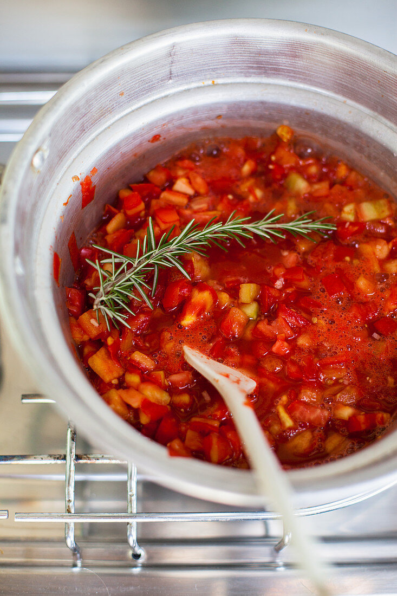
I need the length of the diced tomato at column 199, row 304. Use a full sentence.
A ruler laid along the diced tomato at column 199, row 304 would read about 3.0 cm.
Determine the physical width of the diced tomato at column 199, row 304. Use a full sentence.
The diced tomato at column 199, row 304 has a width of 1.7 cm.
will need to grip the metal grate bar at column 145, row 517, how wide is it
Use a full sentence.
The metal grate bar at column 145, row 517 measures 0.5 cm across.
